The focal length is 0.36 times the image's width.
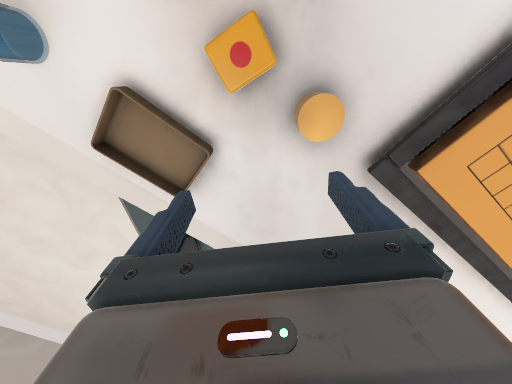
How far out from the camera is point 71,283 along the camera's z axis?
1673mm

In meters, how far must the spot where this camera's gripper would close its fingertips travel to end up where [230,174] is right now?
0.14

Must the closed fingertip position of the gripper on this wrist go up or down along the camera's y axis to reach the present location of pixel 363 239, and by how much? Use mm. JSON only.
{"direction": "down", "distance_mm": 17}

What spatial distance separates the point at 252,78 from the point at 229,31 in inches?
1.76

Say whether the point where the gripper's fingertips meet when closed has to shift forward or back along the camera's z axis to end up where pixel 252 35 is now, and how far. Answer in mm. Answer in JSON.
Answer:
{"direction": "forward", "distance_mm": 29}

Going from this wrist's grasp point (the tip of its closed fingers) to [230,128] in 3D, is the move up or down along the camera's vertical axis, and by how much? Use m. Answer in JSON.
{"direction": "up", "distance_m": 0.084}

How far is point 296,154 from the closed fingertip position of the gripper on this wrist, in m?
0.14

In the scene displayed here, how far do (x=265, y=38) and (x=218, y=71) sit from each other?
0.06 m

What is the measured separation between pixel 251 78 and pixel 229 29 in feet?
0.15

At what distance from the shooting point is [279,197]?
0.32 metres

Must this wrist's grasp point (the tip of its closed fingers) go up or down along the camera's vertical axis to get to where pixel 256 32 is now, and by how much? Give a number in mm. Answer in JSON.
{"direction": "up", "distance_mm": 153}

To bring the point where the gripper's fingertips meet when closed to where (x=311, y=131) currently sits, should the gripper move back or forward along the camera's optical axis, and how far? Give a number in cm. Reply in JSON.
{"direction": "forward", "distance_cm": 6.8}

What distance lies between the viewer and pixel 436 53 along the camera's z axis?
0.726ft

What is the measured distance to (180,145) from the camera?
275mm

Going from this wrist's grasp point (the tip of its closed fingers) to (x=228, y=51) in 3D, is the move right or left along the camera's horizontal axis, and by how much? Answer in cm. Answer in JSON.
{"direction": "left", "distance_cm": 3.0}

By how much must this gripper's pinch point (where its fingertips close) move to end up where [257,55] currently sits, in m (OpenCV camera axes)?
(-0.001, -0.137, 0.036)

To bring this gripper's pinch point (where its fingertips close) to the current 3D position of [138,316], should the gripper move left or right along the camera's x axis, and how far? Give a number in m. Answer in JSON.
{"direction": "left", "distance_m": 0.036}

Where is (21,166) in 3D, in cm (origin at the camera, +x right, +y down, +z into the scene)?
(-135.5, -14.7, 115.4)

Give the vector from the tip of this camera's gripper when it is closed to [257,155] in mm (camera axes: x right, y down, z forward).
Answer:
(-1, -52, 119)

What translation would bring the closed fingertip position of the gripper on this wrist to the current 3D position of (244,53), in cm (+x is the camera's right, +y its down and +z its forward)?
(-1.4, -13.8, 3.6)
